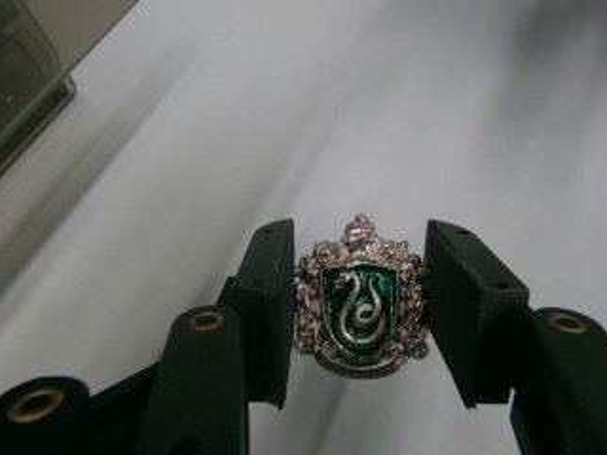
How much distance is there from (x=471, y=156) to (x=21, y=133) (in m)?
0.18

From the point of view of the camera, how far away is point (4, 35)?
0.14 metres

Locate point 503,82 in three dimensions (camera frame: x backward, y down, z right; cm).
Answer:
(-19.2, -7.0, 9.6)

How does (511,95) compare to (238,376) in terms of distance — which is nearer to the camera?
(238,376)

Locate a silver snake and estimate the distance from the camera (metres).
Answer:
(359, 302), 0.083 metres

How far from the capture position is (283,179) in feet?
0.54

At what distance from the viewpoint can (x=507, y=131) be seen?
0.589 ft

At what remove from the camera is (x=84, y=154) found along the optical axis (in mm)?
168

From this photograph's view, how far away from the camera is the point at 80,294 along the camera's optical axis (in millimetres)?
144

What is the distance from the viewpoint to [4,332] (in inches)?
5.43

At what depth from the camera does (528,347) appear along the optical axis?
66 millimetres

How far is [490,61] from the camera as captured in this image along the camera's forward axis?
0.648ft

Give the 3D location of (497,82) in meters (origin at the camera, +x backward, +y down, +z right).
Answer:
(-0.192, -0.070, 0.093)

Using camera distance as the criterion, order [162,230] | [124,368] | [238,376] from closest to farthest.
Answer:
[238,376], [124,368], [162,230]

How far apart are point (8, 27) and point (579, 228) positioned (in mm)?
222

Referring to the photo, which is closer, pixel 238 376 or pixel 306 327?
pixel 238 376

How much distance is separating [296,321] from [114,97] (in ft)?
0.47

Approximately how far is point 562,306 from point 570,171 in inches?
2.46
